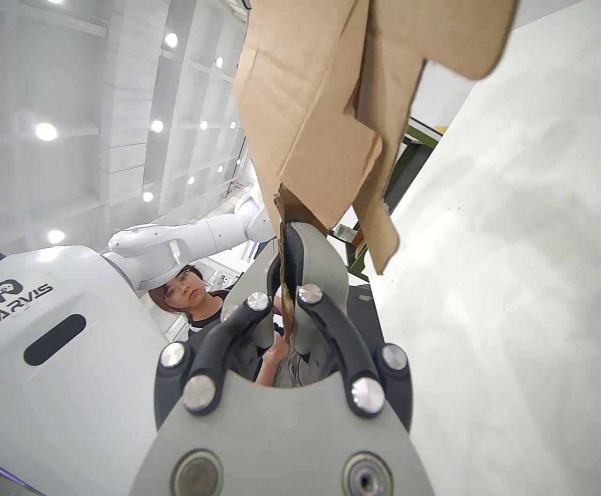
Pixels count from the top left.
camera-to-surface at (232, 165) minus camera-to-surface at (531, 255)? No need to be exact. 6.8 m
Tell me how far into the scene the surface at (98, 236) sits, measured from the camera. No need to be exact. 4.2 m
What's the length of the vector from the surface at (232, 165) to the surface at (119, 19)? No need to be exact. 4.1 m
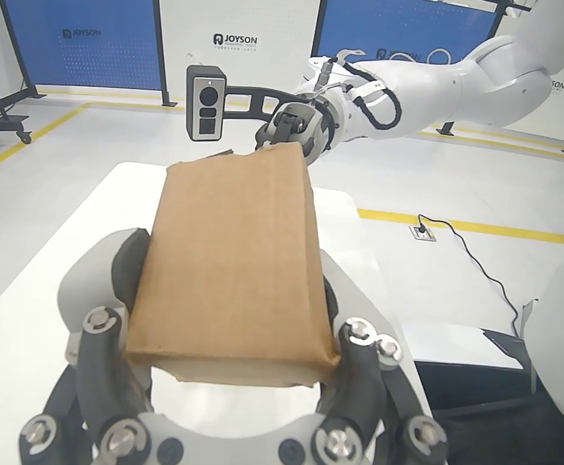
camera-to-surface at (31, 132) minus camera-to-surface at (302, 214)? No need to be exact. 2.0 m
Tell me how far into the scene the surface at (339, 151) sits, measured from the camera. No need to be exact. 2.5 m
What's the length of the vector from the surface at (181, 312) to the surface at (233, 47)? No need to be exact. 3.2 m
